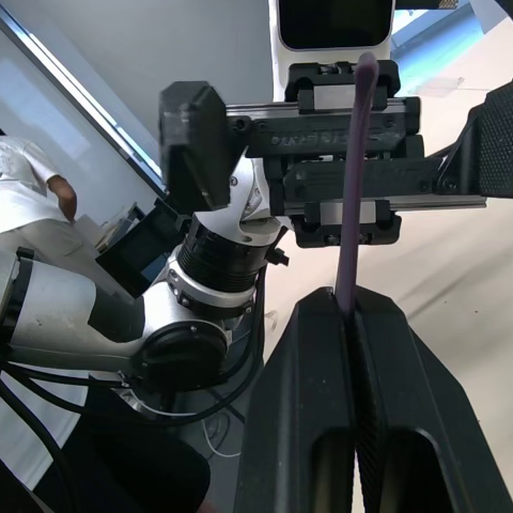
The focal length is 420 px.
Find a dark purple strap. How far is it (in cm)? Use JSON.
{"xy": [354, 182], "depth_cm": 8.2}
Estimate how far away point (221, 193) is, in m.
0.13
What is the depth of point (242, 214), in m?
0.24
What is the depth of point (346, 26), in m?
0.14
